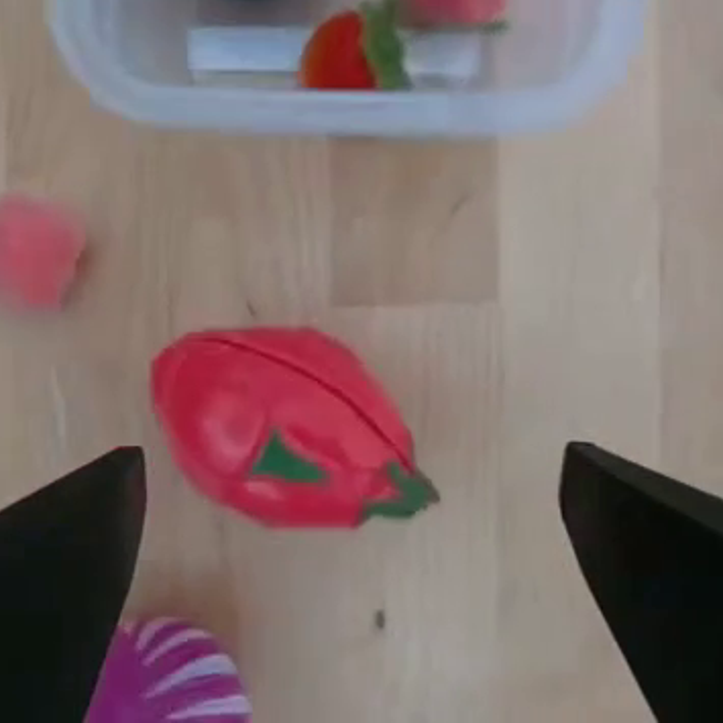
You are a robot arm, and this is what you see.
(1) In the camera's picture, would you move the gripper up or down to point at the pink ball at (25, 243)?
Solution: Shift up.
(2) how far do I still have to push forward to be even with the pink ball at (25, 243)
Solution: Looks like 2.9 inches.
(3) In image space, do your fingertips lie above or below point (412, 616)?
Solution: In the image, the fingertips are above point (412, 616).
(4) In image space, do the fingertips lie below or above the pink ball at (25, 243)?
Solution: The fingertips appear below the pink ball at (25, 243) in the 2D image.
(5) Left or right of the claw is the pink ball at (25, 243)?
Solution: Left!
